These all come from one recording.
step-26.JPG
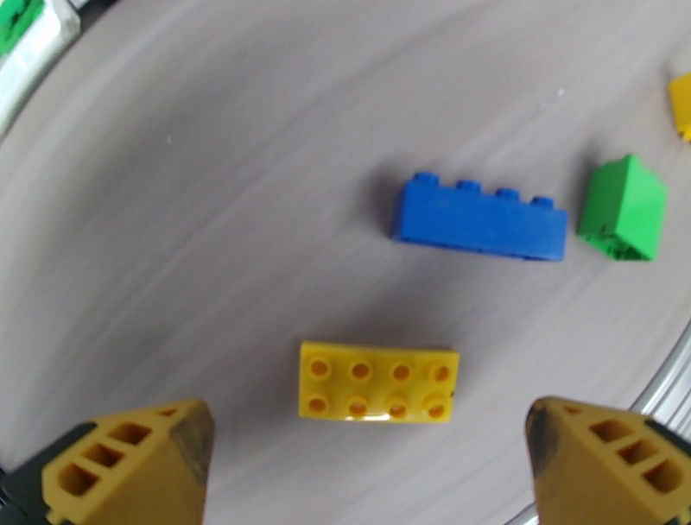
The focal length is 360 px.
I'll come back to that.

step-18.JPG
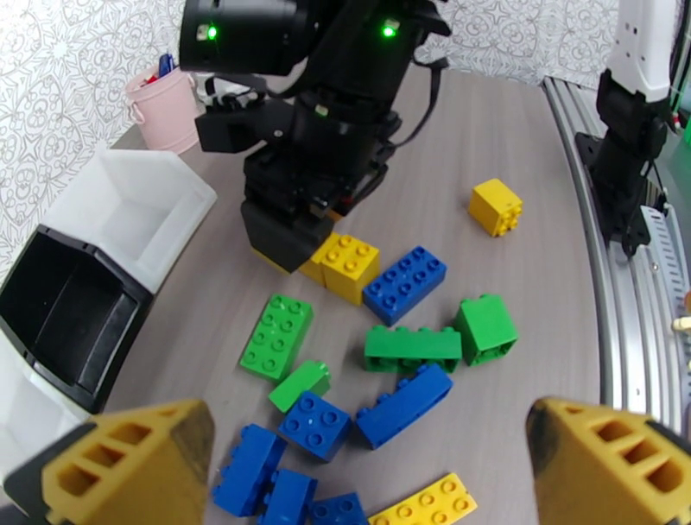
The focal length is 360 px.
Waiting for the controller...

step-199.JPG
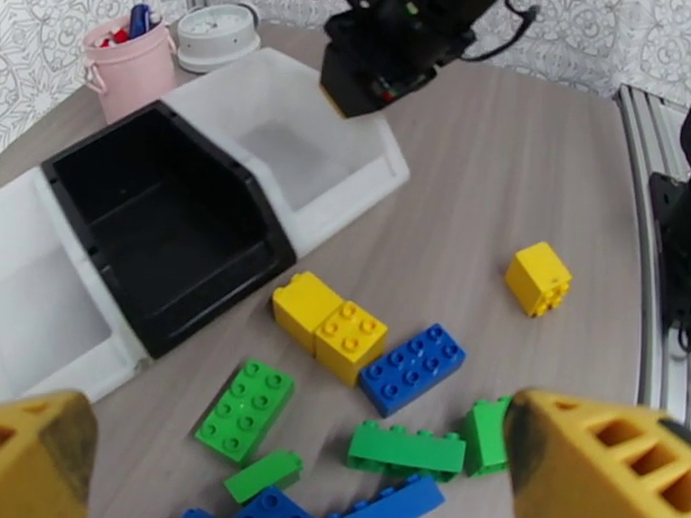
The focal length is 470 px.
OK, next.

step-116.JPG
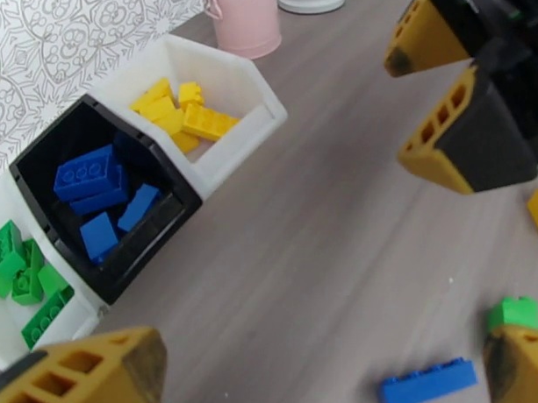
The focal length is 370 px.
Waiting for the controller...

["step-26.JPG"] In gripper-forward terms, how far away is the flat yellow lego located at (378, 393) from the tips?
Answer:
37 millimeters
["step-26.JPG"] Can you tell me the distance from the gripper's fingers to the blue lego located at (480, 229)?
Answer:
73 millimeters
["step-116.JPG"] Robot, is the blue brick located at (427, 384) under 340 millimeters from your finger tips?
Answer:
yep
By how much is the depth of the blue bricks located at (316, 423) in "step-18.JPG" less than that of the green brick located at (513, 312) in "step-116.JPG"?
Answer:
31 millimeters
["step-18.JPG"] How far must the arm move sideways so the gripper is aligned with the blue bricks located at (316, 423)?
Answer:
left 30 millimeters
